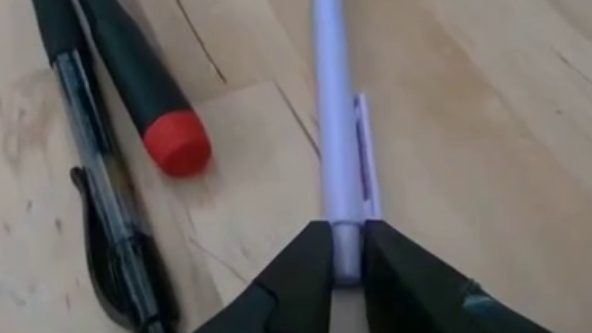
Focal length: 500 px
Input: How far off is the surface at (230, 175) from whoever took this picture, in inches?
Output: 4.8 in.
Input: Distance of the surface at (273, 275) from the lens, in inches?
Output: Estimated at 3.0 in.
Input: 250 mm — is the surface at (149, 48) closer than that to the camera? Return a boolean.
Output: True
